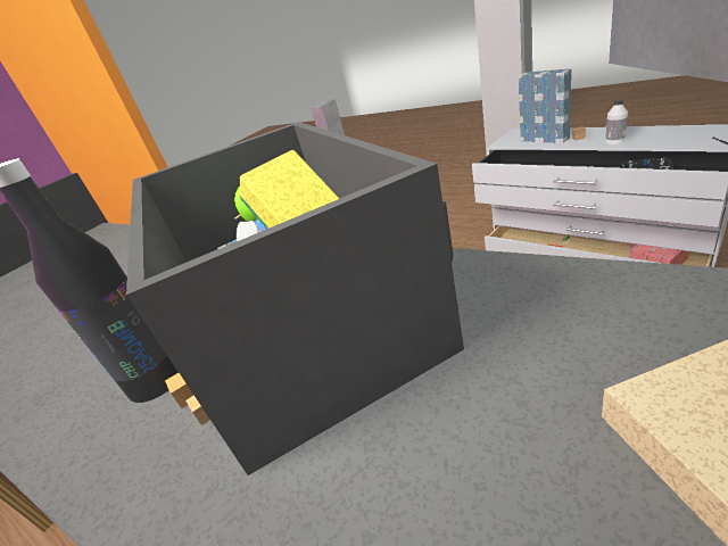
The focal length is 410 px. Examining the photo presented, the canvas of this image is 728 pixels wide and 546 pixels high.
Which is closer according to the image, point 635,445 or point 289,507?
point 635,445

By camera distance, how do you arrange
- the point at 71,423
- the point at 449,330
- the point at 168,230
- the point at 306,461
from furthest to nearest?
the point at 168,230
the point at 71,423
the point at 449,330
the point at 306,461

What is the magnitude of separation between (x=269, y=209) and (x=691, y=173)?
146.0 cm

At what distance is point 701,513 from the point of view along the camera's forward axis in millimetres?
282

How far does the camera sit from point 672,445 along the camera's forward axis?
29.4cm

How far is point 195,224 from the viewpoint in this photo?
64.1cm

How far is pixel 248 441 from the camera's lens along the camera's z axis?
15.03 inches

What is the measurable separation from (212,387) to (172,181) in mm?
379

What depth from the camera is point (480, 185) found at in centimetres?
181.7

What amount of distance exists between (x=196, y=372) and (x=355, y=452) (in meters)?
0.167

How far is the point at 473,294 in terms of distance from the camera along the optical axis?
1.796 ft

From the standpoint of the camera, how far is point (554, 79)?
160.3 centimetres

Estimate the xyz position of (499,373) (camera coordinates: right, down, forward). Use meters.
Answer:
(0.141, 0.104, 0.429)

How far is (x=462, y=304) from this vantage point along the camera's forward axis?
53.5 cm

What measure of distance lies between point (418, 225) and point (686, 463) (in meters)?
0.259

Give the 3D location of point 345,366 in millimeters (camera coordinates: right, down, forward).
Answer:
(-18, 90, 399)

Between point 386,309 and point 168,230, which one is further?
point 168,230

